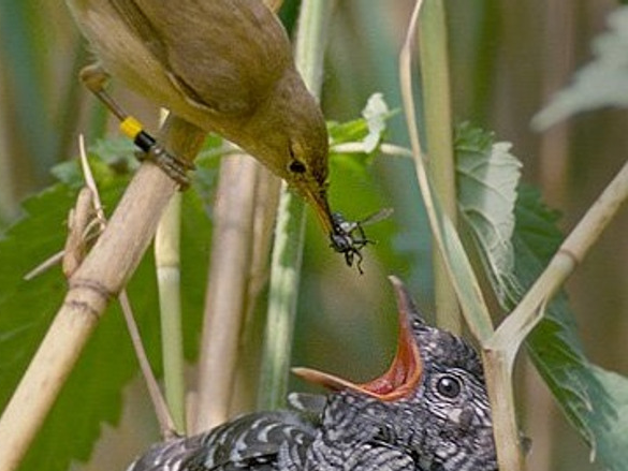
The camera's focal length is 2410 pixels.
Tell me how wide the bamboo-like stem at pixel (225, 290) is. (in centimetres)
0.9 centimeters

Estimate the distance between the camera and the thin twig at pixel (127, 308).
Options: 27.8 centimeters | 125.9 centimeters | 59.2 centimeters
59.2 centimeters

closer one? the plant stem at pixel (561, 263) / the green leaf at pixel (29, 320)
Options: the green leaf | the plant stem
the plant stem

